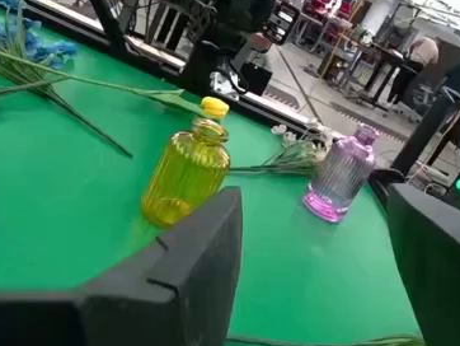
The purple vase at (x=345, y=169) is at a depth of 527 millimeters.
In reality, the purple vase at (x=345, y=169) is 61 millimeters wide.
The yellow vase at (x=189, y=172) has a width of 59 millimeters.
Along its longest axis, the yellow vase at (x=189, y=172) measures 129 millimeters.
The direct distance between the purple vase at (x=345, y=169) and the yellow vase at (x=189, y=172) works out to 236 millimeters.
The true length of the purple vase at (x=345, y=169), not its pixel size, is 135 millimeters.
